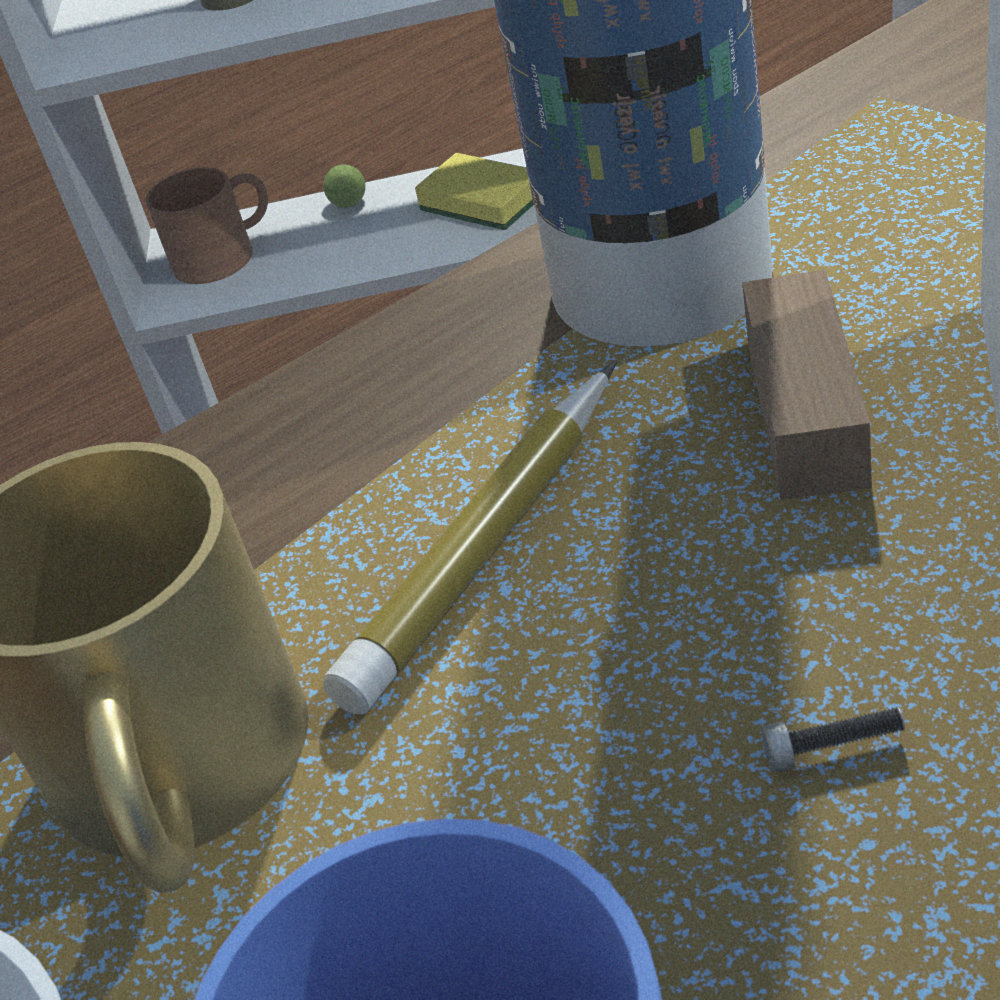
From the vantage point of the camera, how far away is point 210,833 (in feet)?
1.243

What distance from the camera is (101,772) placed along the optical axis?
31.9 cm

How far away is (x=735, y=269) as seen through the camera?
489 mm

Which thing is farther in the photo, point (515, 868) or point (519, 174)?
point (519, 174)

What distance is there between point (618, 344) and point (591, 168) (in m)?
0.066

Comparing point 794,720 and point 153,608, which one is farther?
point 794,720

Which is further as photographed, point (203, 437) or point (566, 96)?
point (203, 437)

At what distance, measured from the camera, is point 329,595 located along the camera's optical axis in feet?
1.439

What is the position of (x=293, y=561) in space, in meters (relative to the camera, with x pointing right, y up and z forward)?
(-0.061, -0.018, 0.453)

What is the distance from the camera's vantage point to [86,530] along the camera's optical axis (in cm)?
39.6

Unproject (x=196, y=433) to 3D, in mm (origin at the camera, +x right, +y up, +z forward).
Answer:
(-101, 22, 510)

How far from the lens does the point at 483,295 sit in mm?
540

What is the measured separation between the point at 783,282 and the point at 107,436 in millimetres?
1522

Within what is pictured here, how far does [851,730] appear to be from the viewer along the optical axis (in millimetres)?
360

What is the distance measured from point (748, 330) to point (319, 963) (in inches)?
10.79

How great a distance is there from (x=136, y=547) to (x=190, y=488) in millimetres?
34

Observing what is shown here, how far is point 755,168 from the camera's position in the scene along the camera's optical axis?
1.568ft
